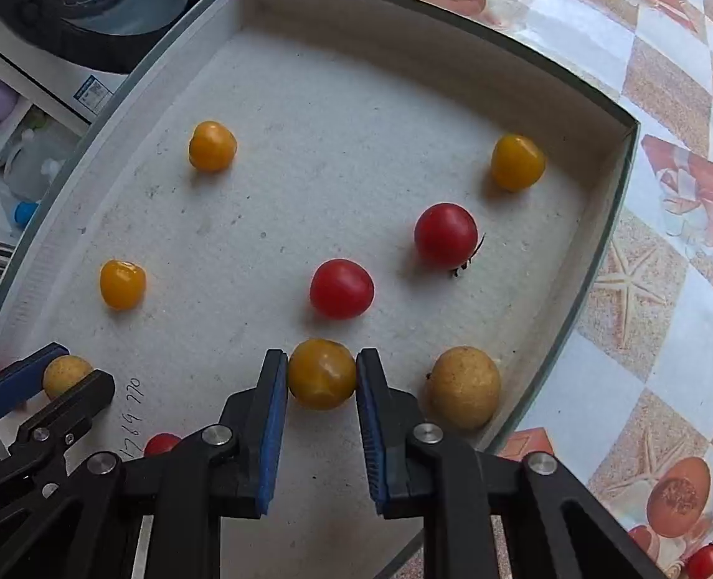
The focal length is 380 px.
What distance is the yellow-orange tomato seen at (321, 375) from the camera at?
11.1 cm.

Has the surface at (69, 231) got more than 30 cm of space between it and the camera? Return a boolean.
False

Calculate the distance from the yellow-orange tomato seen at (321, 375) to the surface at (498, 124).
12.7 cm.

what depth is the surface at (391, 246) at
14.5 cm.

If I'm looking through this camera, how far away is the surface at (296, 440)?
13.7 cm.

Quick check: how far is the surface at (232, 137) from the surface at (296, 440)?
12.6 cm.

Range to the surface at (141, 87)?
14.6 cm.

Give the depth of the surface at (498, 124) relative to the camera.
14.8 cm.

